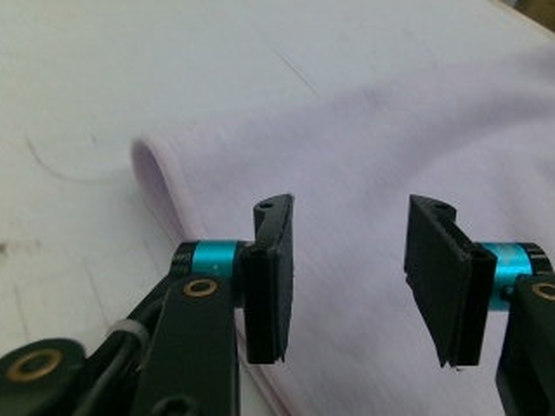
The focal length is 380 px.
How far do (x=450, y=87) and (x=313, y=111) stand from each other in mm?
101

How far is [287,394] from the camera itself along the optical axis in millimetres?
116

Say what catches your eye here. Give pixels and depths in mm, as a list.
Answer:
- lilac cloth (467, 148): 209 mm

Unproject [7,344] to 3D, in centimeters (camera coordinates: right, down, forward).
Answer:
(-7.6, 3.9, 11.4)

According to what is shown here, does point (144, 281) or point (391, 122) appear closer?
point (144, 281)

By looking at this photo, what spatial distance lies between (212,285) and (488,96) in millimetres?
234

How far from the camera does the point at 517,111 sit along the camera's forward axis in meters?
0.234

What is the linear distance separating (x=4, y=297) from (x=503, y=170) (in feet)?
0.749

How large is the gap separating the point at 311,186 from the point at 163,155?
0.208 ft

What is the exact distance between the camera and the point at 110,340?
64 mm

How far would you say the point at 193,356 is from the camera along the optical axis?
5.5cm

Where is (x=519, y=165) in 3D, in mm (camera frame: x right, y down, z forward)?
(140, -25, 204)

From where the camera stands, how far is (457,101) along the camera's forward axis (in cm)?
22.0

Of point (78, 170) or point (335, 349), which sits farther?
point (78, 170)

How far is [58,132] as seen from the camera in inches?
6.71

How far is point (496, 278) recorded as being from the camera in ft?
0.239

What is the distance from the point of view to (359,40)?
282mm

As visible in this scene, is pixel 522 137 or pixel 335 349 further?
pixel 522 137
